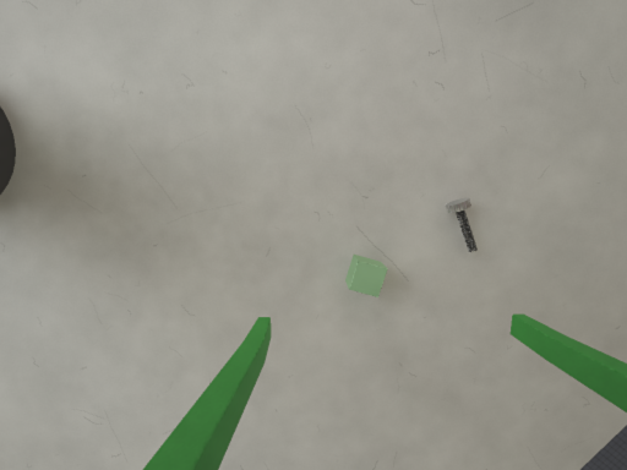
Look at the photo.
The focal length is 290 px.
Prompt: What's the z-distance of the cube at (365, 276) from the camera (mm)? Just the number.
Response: 178

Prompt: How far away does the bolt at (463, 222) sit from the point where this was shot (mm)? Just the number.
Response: 184

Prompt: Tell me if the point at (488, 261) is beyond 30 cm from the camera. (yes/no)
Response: No

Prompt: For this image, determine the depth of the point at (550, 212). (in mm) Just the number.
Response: 193

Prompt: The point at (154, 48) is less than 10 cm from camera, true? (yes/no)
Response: No

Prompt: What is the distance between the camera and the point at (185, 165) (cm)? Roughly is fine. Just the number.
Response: 19

